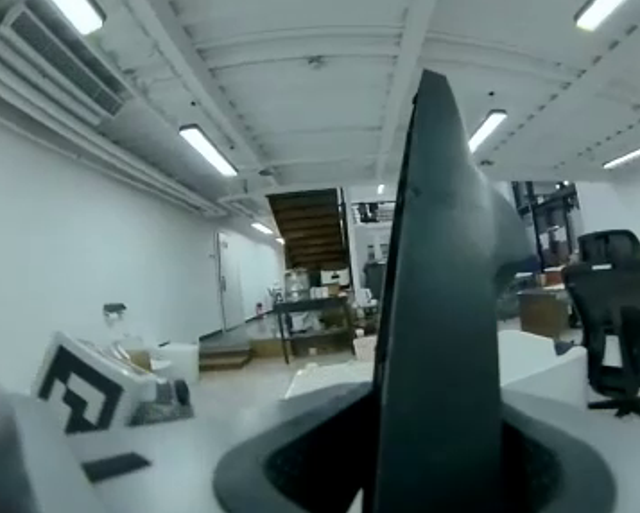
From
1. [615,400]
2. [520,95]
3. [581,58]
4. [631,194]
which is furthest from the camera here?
[631,194]

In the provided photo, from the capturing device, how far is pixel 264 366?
382.9 cm

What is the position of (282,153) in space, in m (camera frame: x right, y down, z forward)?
(-0.570, -1.414, 3.799)

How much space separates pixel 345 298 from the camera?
12.362 ft

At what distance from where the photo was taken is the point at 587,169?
10.473 ft

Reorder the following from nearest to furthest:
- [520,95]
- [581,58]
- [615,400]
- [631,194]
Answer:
1. [615,400]
2. [581,58]
3. [520,95]
4. [631,194]

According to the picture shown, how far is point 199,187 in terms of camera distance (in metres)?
4.549

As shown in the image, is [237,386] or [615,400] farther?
[237,386]

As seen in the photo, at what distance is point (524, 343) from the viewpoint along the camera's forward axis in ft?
4.091

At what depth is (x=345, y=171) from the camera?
14.110 ft

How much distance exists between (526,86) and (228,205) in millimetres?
4900

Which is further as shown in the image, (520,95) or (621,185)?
(621,185)

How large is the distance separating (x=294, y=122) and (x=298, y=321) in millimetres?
2988

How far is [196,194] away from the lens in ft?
13.694

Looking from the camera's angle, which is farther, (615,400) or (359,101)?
(359,101)

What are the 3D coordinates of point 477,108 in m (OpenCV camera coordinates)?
(1.691, -1.747, 2.493)

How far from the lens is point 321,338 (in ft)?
13.443

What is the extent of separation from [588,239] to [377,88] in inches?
91.54

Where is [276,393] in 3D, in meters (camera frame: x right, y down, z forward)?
(-0.496, 1.380, 2.742)

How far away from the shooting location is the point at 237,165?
152.47 inches

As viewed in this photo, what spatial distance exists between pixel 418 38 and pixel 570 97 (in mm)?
2099

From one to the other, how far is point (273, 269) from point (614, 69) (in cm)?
628.7

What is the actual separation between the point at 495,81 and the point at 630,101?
6.426 ft
